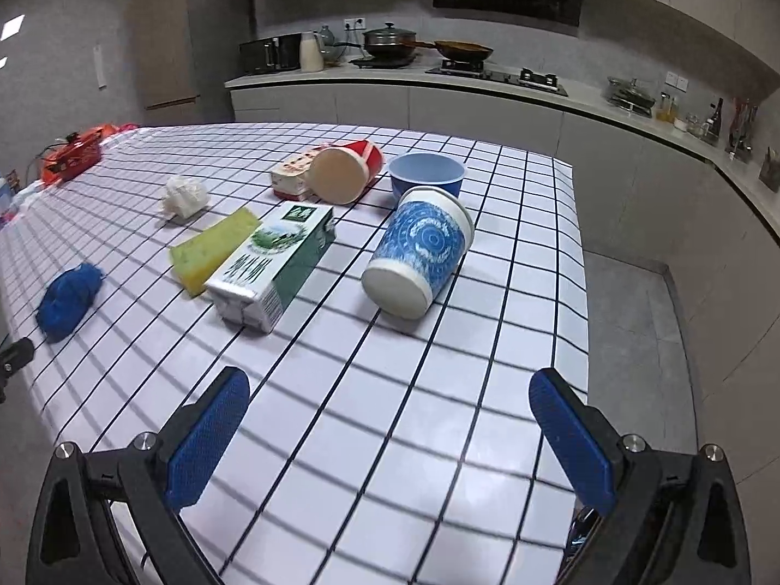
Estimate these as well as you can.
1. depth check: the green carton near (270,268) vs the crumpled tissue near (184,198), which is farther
The crumpled tissue.
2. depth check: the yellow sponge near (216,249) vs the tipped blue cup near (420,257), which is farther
The yellow sponge.
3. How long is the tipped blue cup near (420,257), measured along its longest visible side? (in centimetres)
10 cm.
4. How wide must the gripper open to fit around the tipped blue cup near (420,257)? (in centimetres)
6 cm.
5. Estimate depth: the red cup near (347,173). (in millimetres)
352 mm.
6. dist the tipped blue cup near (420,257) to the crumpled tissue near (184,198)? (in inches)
12 in.
